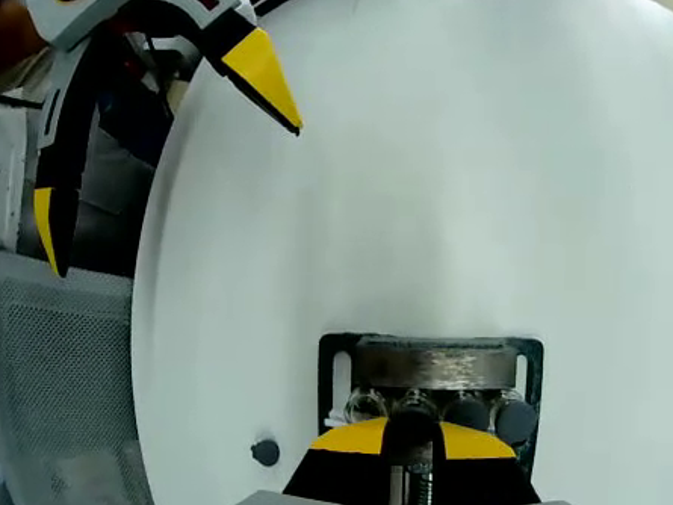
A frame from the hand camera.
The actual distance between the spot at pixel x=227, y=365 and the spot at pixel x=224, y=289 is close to 5.3 centimetres.
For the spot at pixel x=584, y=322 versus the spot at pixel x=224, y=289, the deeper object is the spot at pixel x=224, y=289.
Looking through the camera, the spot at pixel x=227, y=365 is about 20.8 centimetres away.
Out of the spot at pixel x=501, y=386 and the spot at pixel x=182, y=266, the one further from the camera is the spot at pixel x=182, y=266.
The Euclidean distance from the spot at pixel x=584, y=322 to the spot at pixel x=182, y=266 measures 29.2 centimetres.
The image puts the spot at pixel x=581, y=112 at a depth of 18.5 centimetres.
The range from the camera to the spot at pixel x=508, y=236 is 18.1 centimetres.
